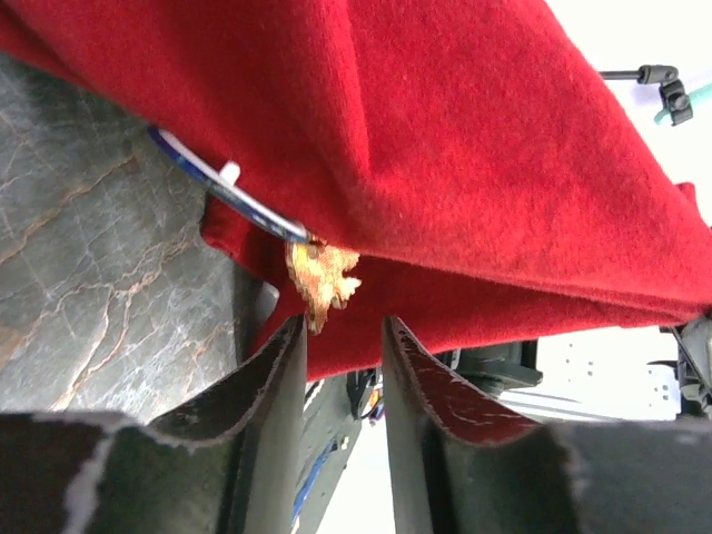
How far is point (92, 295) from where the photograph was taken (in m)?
0.14

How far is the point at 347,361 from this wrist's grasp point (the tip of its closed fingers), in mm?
39

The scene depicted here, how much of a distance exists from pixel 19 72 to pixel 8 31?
1.3 cm

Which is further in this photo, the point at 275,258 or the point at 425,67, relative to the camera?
the point at 275,258

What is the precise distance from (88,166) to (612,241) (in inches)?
5.67

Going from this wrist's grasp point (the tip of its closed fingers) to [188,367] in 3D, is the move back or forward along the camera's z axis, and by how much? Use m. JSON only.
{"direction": "forward", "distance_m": 0.041}

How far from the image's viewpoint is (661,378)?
492 mm

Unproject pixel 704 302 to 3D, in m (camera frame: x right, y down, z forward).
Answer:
(0.099, 0.010, 0.136)

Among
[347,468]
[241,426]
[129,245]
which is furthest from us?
[347,468]

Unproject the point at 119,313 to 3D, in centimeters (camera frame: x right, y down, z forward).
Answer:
(-7.6, 1.5, 15.2)

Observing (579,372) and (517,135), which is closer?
(517,135)

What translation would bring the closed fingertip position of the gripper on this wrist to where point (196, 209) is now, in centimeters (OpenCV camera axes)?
(-5.9, -4.1, 3.8)

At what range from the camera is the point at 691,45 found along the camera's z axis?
578 millimetres

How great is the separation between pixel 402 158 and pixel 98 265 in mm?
96

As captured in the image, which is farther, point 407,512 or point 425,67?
point 425,67

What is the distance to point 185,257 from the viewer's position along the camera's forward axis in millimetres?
183

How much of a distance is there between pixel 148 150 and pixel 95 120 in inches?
0.92

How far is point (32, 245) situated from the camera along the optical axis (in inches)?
4.77

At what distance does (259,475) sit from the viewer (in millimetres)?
65

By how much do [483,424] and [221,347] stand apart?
16.4 centimetres

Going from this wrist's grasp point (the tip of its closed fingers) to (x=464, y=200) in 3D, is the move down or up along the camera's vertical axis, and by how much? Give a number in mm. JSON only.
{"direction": "up", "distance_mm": 35}

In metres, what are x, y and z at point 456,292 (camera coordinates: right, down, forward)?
(0.038, 0.010, 0.184)

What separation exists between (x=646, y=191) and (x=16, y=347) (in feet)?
0.53

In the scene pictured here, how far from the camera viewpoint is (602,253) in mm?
124

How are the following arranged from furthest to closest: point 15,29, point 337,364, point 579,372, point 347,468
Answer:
point 579,372, point 347,468, point 337,364, point 15,29

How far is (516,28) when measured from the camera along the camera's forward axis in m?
0.11

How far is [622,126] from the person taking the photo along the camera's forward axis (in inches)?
4.48
